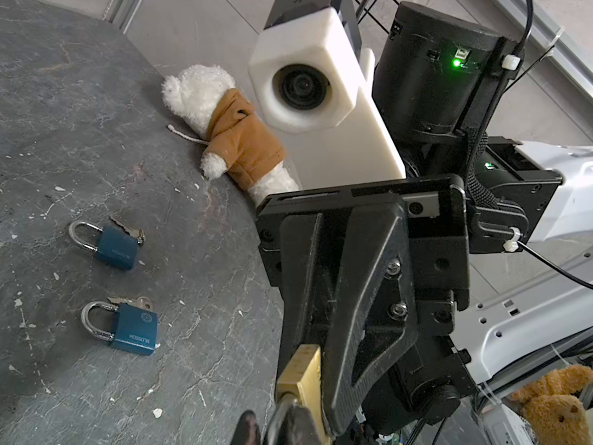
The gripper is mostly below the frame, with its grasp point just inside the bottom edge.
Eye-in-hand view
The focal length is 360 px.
Input: Teleop check — nudging the hand 0.11 m forward, would it still be short of the blue padlock at (117, 245)? (Y/N)
Output: Y
Input: The blue padlock at (117, 245): left or right of the hand? Tell me briefly.
Output: My answer: left.
